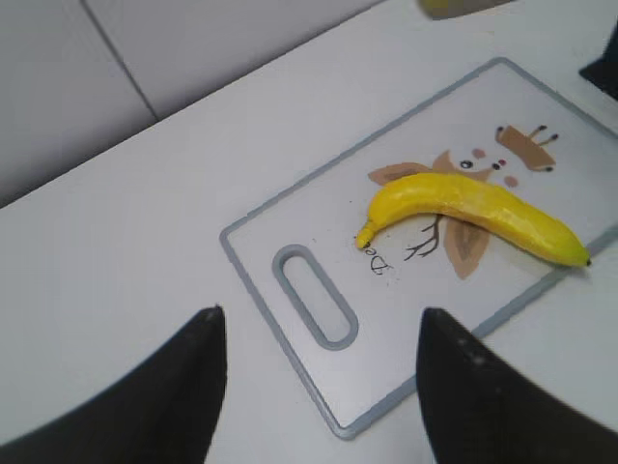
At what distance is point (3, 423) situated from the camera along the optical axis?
435 mm

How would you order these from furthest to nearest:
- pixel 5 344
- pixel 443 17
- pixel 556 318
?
pixel 443 17, pixel 5 344, pixel 556 318

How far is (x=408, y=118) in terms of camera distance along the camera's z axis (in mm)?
510

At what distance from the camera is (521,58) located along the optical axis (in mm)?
522

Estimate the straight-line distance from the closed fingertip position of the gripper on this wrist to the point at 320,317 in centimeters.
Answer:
30.5

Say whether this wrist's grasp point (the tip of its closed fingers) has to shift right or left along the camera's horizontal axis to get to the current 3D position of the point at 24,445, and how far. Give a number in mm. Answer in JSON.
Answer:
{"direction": "left", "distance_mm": 41}

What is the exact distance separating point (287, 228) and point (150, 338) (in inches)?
6.49

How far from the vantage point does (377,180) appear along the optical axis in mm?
477

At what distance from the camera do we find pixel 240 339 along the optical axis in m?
0.43

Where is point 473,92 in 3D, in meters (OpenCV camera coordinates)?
(0.173, -0.135, 0.510)

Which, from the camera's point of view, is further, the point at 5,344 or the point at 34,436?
the point at 5,344

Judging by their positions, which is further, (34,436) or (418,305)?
(418,305)

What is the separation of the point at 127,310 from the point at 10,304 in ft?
0.45

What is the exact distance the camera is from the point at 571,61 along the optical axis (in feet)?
1.66

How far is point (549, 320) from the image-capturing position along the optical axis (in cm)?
38.6

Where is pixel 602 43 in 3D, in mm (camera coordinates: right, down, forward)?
(310, -187, 510)

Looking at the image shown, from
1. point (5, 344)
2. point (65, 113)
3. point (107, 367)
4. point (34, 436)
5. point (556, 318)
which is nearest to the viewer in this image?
point (34, 436)

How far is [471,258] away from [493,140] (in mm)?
133

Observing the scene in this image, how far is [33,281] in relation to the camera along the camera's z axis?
506 mm

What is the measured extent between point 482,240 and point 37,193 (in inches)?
19.75

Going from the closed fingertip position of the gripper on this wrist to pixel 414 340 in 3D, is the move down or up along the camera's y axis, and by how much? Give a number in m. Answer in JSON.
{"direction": "down", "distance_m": 0.069}

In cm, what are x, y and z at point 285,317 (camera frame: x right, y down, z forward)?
(-2.4, 8.9, 42.4)

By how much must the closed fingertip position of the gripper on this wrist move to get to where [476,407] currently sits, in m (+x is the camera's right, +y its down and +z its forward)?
(0.026, 0.000, -0.039)

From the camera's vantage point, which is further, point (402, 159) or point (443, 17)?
point (443, 17)

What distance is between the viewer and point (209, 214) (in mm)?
503

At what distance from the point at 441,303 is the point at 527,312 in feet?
0.22

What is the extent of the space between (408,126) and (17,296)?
1.471 feet
